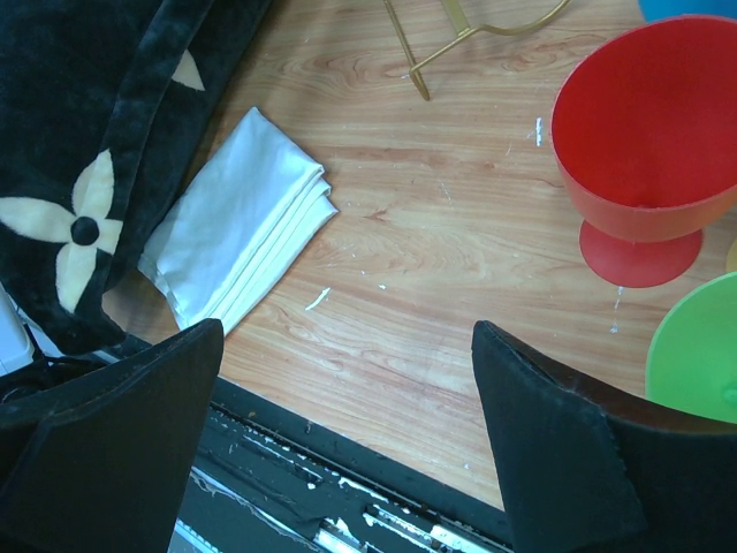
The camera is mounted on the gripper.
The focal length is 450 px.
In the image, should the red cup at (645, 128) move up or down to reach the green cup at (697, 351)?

down

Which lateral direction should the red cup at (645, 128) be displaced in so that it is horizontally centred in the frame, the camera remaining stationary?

left

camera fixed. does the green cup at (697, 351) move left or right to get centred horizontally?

left

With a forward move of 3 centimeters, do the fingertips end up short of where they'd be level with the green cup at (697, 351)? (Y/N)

N

